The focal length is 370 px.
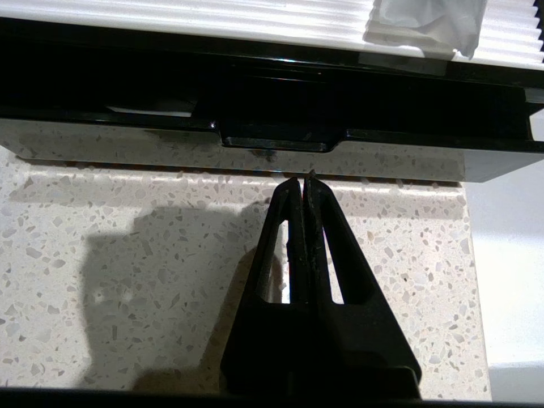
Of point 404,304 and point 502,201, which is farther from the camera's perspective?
point 502,201

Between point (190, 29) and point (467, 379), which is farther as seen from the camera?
point (467, 379)

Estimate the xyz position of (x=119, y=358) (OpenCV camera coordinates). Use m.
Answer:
(-0.065, 0.066, 0.154)

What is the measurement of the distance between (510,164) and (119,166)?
17.3cm

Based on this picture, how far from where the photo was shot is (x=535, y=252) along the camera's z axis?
0.343 meters

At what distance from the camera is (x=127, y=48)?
0.382 ft

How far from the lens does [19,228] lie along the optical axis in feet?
0.529

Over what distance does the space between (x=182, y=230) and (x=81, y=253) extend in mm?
45

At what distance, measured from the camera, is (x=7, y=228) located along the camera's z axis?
0.527ft

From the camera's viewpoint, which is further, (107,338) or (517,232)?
(517,232)

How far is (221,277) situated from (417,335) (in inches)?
3.81

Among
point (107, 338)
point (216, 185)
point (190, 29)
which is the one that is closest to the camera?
point (190, 29)

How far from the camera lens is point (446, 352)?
0.565 ft

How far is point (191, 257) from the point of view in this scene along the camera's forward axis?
168 millimetres

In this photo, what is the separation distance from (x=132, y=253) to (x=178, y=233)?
0.022 metres

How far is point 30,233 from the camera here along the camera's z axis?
16.1cm

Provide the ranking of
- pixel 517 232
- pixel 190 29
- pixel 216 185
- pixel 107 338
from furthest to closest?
pixel 517 232 → pixel 216 185 → pixel 107 338 → pixel 190 29

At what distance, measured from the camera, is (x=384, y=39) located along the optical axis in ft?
0.413

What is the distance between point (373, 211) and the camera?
18.5 centimetres

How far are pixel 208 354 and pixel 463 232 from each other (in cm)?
14.0

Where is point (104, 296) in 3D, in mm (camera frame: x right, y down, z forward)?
(-74, 40, 159)

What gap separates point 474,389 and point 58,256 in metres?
0.200

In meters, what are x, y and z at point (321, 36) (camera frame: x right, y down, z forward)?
(0.017, -0.057, 0.125)
